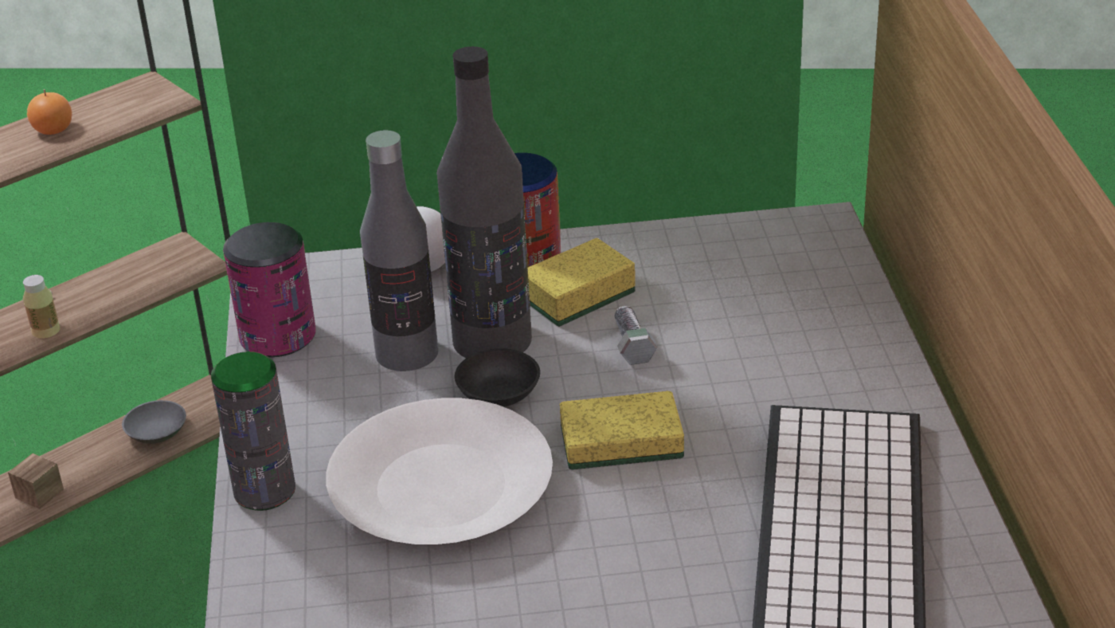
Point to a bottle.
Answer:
(483, 221)

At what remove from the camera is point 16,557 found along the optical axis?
2735 mm

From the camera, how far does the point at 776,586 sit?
1363 mm

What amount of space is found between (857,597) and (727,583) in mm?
105

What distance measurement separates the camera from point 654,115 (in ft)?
6.88

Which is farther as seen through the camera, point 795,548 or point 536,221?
point 536,221

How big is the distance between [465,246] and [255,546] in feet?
1.07

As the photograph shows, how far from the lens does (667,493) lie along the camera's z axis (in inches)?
58.41

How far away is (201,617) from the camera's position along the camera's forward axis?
260.9 cm

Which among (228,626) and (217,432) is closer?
(228,626)

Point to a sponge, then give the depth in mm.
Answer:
(580, 281), 1689 mm

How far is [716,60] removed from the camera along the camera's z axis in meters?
2.06

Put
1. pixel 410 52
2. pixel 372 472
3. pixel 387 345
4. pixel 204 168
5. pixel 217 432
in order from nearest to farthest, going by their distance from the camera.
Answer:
pixel 372 472 → pixel 387 345 → pixel 410 52 → pixel 217 432 → pixel 204 168

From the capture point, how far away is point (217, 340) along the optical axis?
3192 mm

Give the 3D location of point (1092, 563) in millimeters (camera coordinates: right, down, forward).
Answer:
(396, 184, 1300)

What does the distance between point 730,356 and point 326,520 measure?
0.41m

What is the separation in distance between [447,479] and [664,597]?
231 millimetres

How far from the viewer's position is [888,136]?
1753 mm

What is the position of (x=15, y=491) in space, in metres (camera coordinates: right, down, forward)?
(-0.872, 0.285, 2.824)
